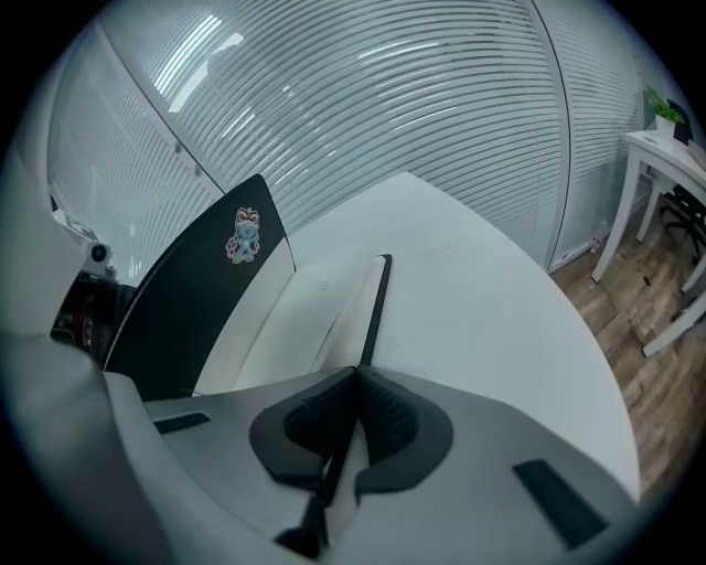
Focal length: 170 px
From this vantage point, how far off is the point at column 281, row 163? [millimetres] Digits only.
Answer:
367
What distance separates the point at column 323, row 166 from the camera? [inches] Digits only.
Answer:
15.1
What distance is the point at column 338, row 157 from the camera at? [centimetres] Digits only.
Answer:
37.1
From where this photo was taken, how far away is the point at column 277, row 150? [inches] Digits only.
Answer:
13.5
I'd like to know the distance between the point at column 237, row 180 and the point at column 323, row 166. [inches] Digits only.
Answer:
10.0
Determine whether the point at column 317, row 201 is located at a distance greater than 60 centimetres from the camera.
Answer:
No.
